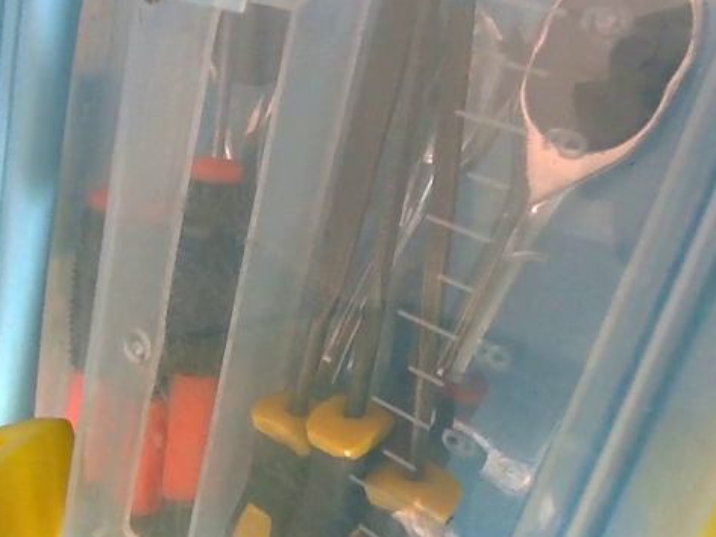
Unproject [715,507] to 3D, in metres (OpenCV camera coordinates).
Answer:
(0.049, 0.033, 0.083)

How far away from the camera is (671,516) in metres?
0.081

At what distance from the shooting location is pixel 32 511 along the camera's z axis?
0.281 ft

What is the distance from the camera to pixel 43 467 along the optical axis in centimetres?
8.8

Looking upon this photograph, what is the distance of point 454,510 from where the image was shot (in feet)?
0.308

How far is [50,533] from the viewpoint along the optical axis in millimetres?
91

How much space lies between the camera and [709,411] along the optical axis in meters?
0.078

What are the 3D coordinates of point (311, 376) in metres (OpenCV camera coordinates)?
(-0.008, 0.018, 0.102)

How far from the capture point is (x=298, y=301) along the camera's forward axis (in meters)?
0.102

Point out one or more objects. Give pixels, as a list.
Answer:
- red-orange handle (181, 405)
- inspection mirror (595, 40)
- clear lid (339, 102)

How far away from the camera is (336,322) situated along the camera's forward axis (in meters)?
0.100
